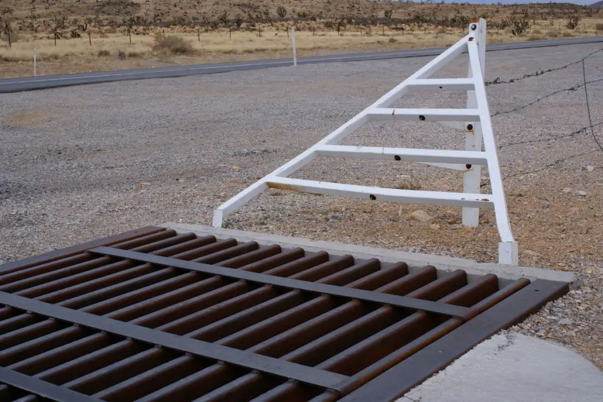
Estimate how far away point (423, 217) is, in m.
6.242
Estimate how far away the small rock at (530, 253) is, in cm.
499.6
